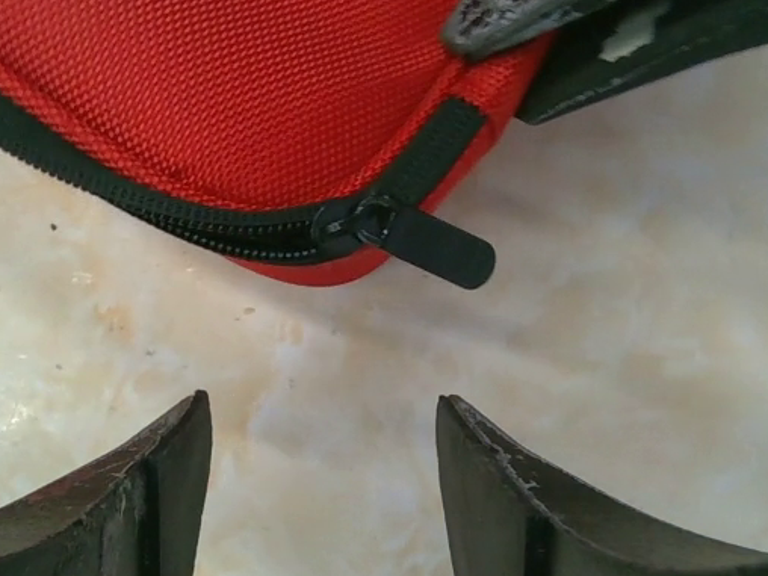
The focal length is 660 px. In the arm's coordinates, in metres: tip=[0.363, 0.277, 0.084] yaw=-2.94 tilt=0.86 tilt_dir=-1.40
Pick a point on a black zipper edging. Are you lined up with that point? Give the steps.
Black zipper edging: pixel (310, 233)
Spot straight below the gripper: (319, 388)
Offset right in the picture ≈ -0.003 m
Offset up in the picture ≈ 0.038 m
Picture right, in the arm's axes = (cos(yaw), sin(yaw)) = (cos(-2.94), sin(-2.94)) = (-0.980, -0.200)
Picture up, in the arm's axes = (-sin(yaw), cos(yaw)) = (0.200, -0.980)
Move = offset right · picture right + offset up · picture up = -0.003 · (-0.980, -0.200) + 0.038 · (0.200, -0.980) = (0.011, -0.037) m
Target = tip + move = (0.363, 0.277) + (0.011, -0.037) = (0.374, 0.240) m
Distance to move = √(0.011² + (-0.037)²) = 0.039 m
Lined up (within 0.02 m)? 0.039 ≥ 0.02, so no
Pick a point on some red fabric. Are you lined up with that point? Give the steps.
Red fabric: pixel (239, 77)
Spot straight below the gripper: (319, 388)
Offset right in the picture ≈ -0.017 m
Offset up in the picture ≈ 0.068 m
Picture right, in the arm's axes = (cos(yaw), sin(yaw)) = (cos(-2.94), sin(-2.94)) = (-0.980, -0.200)
Picture up, in the arm's axes = (-sin(yaw), cos(yaw)) = (0.200, -0.980)
Move = offset right · picture right + offset up · picture up = -0.017 · (-0.980, -0.200) + 0.068 · (0.200, -0.980) = (0.030, -0.063) m
Target = tip + move = (0.363, 0.277) + (0.030, -0.063) = (0.393, 0.214) m
Distance to move = √(0.030² + (-0.063)²) = 0.070 m
Lined up (within 0.02 m)? 0.070 ≥ 0.02, so no
